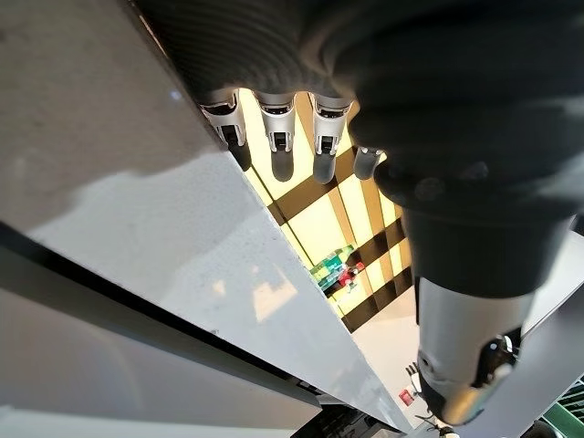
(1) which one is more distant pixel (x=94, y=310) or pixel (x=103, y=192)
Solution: Pixel (x=94, y=310).
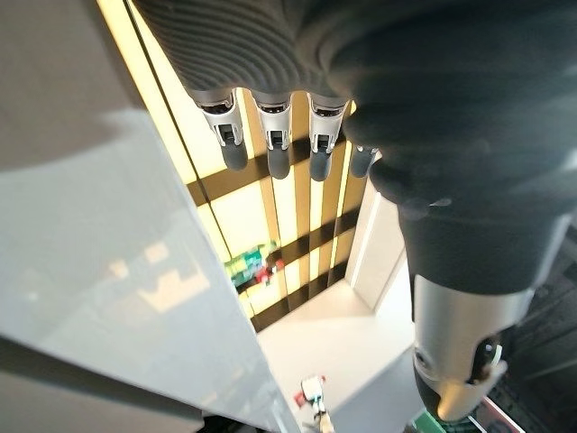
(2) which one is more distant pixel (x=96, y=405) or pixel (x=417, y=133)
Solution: Pixel (x=96, y=405).
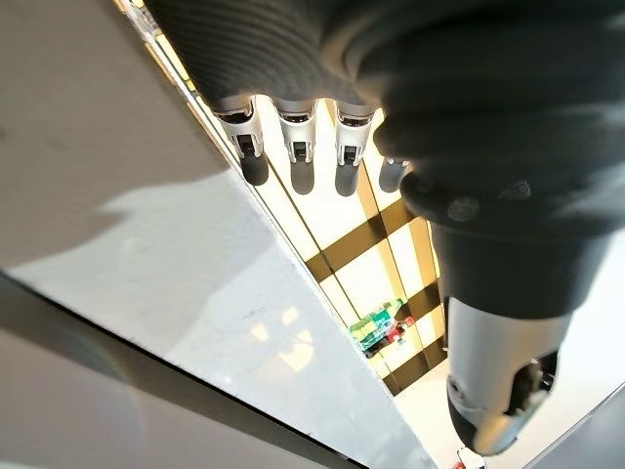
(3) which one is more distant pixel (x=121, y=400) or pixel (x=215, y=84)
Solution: Pixel (x=121, y=400).
